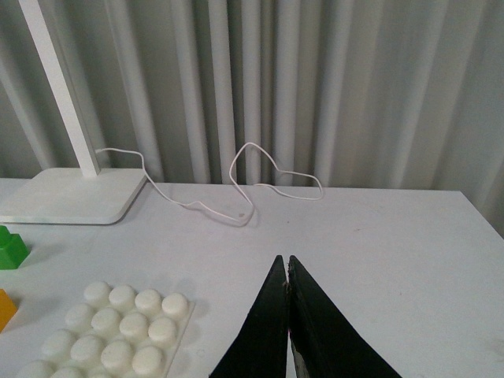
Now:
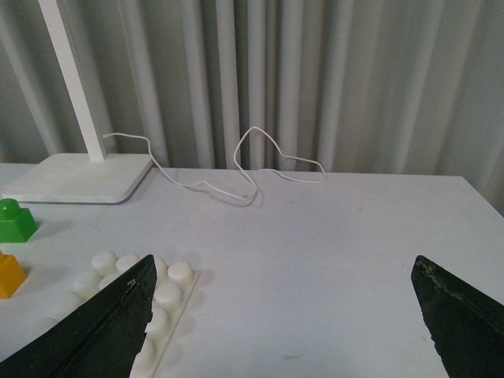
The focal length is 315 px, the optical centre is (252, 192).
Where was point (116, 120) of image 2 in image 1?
[109, 134]
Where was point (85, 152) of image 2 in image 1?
[77, 167]
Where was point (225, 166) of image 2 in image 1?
[221, 181]
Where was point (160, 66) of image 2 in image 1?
[153, 80]
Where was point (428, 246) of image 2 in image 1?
[426, 272]
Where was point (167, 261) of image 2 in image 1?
[161, 289]
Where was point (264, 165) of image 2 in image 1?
[260, 180]
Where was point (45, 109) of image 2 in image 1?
[35, 123]
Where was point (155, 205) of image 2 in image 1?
[149, 226]
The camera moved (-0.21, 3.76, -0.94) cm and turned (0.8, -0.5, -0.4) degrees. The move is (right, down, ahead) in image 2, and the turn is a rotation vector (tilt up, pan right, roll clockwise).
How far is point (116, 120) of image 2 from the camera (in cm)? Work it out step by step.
Match in image 1: (109, 134)
Lens distortion: small
Without the rotation = (109, 134) rotated by (-0.8, 0.5, 0.4) degrees = (113, 138)
Shift in y = 138 - 120 = 18 px
Pixels from centre = 138 - 192 = -54 px
Depth = (focal length * move down - pixels from centre * move ahead) / shift = (315 * 3.76 - (-54) * (-0.94)) / 18 = (1184.4 - 50.76) / 18 = 1133.64 / 18 = 63.0 cm
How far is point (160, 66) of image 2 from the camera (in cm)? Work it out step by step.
Match in image 1: (153, 80)
Lens distortion: small
Without the rotation = (153, 80) rotated by (-0.8, 0.5, 0.4) degrees = (157, 85)
Shift in y = 85 - 66 = 19 px
Pixels from centre = 85 - 192 = -107 px
Depth = (focal length * move down - pixels from centre * move ahead) / shift = (315 * 3.76 - (-107) * (-0.94)) / 19 = (1184.4 - 100.58) / 19 = 1083.82 / 19 = 57.0 cm
